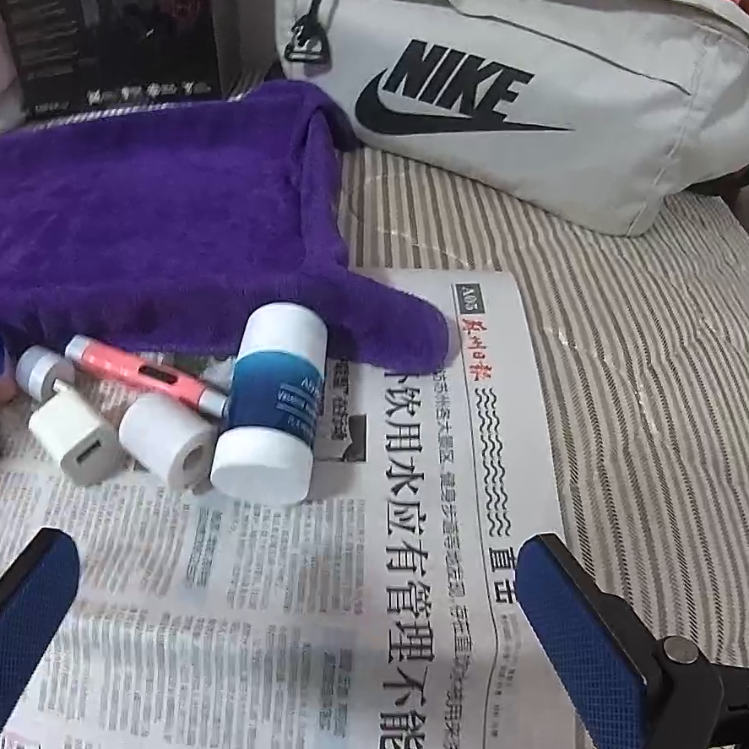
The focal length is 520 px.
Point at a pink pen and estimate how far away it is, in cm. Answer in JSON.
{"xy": [98, 358], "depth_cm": 22.5}
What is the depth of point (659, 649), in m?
0.06
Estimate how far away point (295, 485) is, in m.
0.18
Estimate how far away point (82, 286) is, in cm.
22.0
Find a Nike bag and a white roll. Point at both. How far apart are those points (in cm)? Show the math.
Nike bag: at (529, 53), depth ≈ 23.9 cm
White roll: at (163, 435), depth ≈ 18.6 cm
Offset across the image ≈ 28.5 cm
Depth offset = 23.9 − 18.6 = 5.3 cm
Straight-line distance = √(offset across the image² + depth offset²) = √(28.5² + 5.3²) = 29.0 cm
